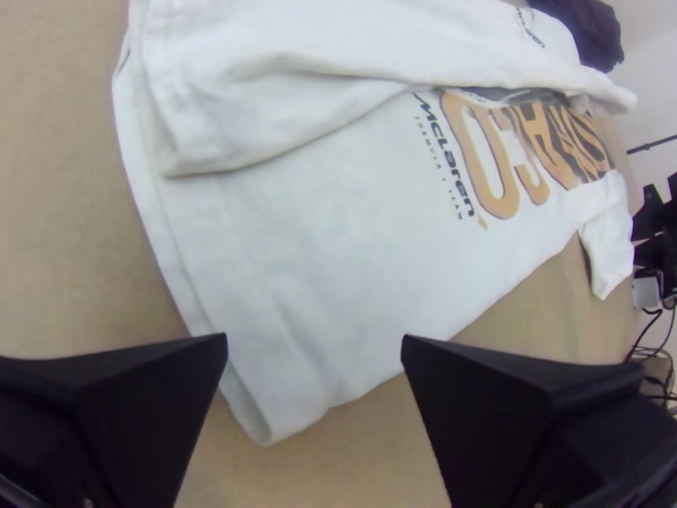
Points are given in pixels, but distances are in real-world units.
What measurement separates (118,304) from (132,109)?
9.5 centimetres

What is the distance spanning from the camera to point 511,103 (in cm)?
26.0

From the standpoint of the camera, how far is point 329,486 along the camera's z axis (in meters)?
0.142

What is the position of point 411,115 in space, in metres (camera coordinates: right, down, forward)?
(0.049, -0.091, 0.196)

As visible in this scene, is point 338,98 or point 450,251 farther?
point 450,251

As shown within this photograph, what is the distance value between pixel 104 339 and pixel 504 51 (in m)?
0.385

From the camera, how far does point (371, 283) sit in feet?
0.548

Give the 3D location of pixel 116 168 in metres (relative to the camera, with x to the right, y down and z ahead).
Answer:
(-0.101, -0.040, 0.120)

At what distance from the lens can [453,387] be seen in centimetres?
7.8

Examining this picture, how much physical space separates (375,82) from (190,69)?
0.107m

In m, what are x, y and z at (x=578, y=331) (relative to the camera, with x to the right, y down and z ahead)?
(0.260, 0.080, 0.271)

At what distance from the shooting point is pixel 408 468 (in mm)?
164

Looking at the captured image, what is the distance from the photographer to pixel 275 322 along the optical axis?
0.470 feet

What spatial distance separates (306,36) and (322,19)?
3.0cm

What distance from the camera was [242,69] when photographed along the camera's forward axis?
129 millimetres

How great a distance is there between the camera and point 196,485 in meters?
0.115

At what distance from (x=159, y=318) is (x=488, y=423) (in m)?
0.127

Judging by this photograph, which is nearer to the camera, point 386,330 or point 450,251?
point 386,330

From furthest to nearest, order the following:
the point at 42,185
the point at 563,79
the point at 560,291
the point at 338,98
1. the point at 563,79
2. the point at 560,291
3. the point at 338,98
4. the point at 42,185

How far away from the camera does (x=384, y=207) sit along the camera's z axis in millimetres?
176

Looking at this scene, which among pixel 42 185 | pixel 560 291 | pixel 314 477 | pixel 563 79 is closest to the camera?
pixel 42 185

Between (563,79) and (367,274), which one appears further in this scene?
(563,79)

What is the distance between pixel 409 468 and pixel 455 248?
0.140m
